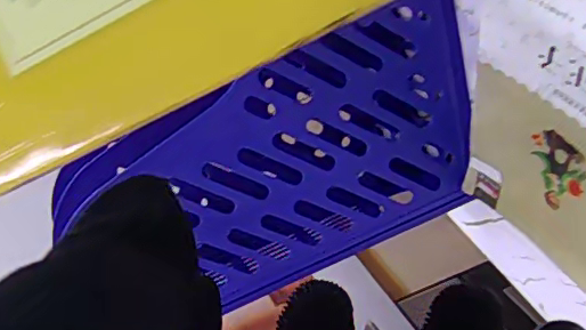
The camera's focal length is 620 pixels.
The 3D distance between the spot at pixel (x=189, y=17) and the spot at pixel (x=195, y=174) comes to twenty-three centimetres.
The 3D distance between the spot at pixel (x=229, y=247) and the spot at pixel (x=575, y=270) comes to twenty-one centimetres.
The 3D distance between the spot at pixel (x=350, y=246) and the spot at pixel (x=205, y=240) comes to ten centimetres.
